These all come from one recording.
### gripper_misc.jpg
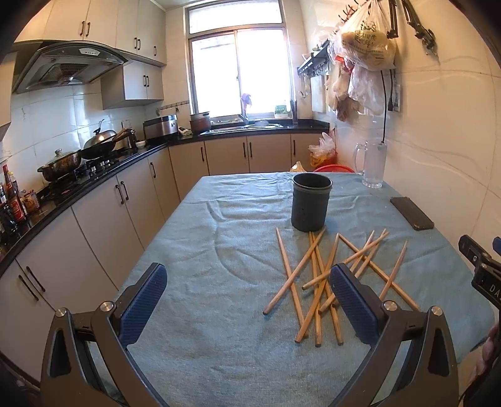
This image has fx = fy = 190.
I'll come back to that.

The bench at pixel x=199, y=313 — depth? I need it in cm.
Around 22.9 centimetres.

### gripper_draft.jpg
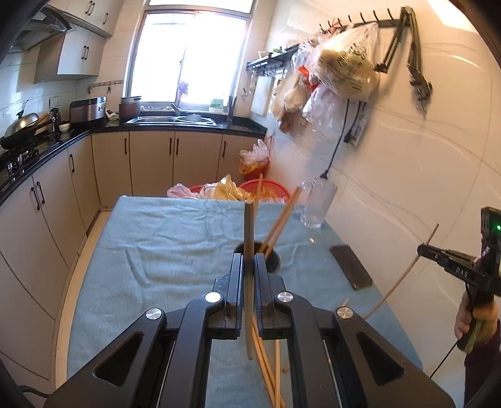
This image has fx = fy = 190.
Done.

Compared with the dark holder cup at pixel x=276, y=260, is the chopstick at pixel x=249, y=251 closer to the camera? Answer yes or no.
yes

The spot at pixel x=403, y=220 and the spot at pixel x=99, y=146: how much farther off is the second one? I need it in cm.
My estimate is 65.3 centimetres.

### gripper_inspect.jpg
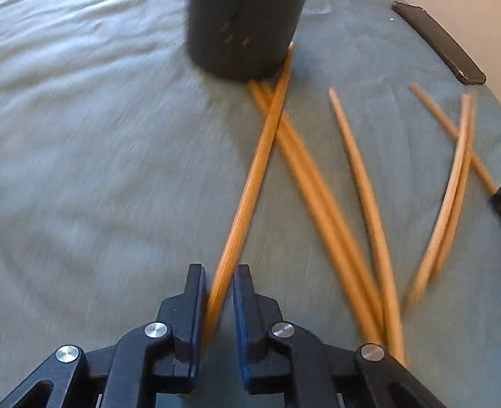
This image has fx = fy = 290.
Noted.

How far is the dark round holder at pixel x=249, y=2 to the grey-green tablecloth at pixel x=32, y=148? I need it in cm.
Approximately 15.0 centimetres.

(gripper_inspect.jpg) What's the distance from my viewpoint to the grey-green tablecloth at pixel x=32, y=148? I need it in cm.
About 13.5 centimetres.

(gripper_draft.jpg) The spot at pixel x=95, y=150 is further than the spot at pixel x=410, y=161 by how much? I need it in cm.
It's 69.3 centimetres deeper.

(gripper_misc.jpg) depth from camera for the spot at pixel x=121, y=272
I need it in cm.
Looks like 91.7 centimetres.

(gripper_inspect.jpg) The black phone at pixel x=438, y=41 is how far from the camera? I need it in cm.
The camera is 28.2 centimetres from the black phone at pixel x=438, y=41.

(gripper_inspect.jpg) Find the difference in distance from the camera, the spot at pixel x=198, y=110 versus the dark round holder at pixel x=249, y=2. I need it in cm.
My estimate is 4.1 centimetres.

